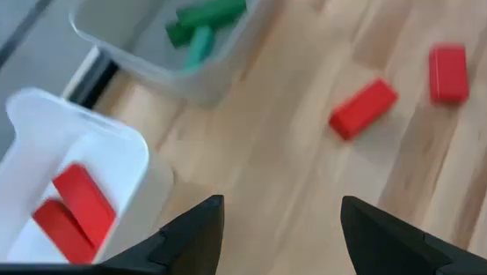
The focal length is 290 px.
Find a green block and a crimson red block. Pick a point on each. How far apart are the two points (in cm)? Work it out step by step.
Green block: pixel (216, 13), depth ≈ 30.6 cm
Crimson red block: pixel (354, 115), depth ≈ 26.8 cm
Gap in the image plane ≈ 17.8 cm
Depth gap = 30.6 − 26.8 = 3.8 cm
Distance = √(gap in the image plane² + depth gap²) = √(17.8² + 3.8²) = 18.2 cm
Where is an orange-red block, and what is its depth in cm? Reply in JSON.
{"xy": [54, 219], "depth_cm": 27.4}
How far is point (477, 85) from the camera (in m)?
0.297
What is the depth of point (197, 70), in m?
0.237
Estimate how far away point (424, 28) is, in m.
0.318
